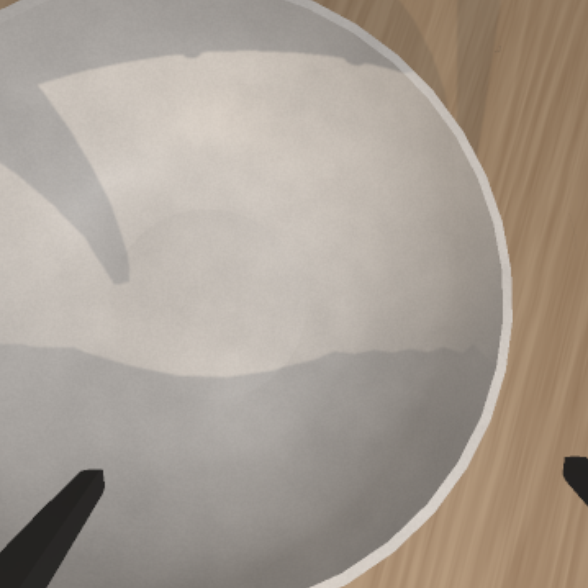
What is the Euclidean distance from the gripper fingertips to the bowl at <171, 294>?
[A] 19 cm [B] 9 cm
[B] 9 cm
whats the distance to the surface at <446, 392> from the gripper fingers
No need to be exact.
5 cm
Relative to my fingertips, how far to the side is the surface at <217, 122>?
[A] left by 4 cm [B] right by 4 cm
[A] left by 4 cm
